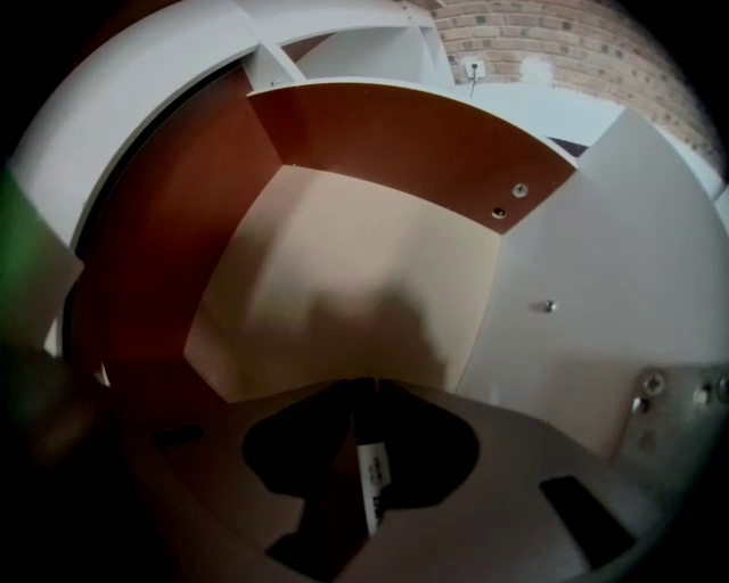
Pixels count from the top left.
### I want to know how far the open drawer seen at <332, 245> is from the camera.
138 millimetres

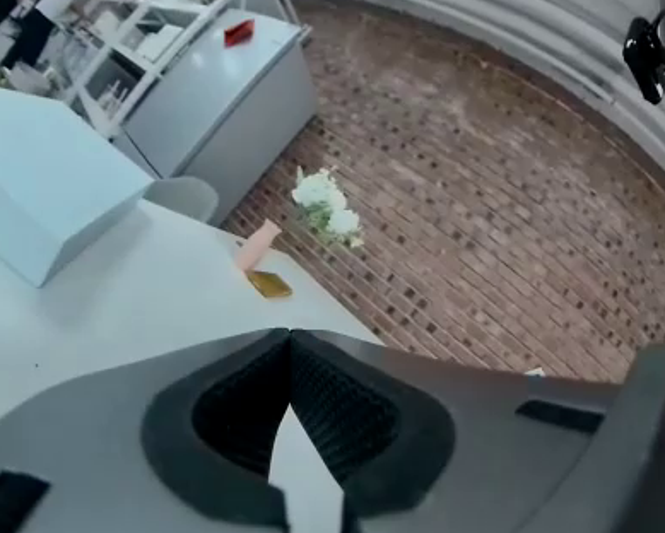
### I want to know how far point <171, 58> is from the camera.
838 millimetres

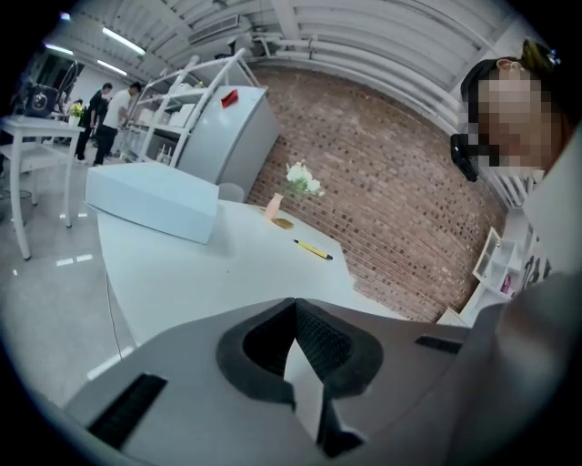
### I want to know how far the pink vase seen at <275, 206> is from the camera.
652 millimetres

